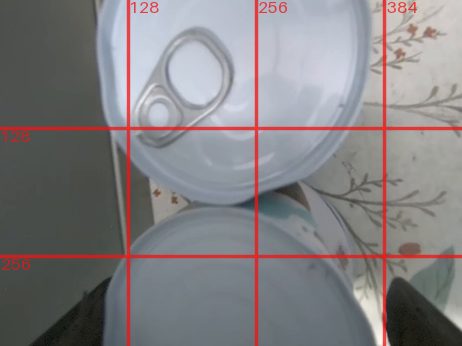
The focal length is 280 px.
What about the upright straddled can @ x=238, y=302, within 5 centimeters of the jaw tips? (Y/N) Y
